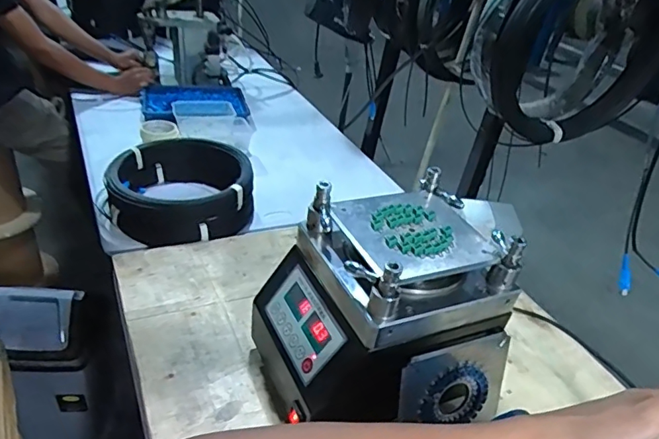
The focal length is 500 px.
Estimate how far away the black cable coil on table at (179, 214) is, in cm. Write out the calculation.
Edges: (105, 190), (253, 190)
Real size ~ 32.3 cm
Size in pixels = 253 - 105 = 148 px
Distance from the camera = focal length * real size / size in pixels = 500 * 32.3 / 148 = 109.1 cm
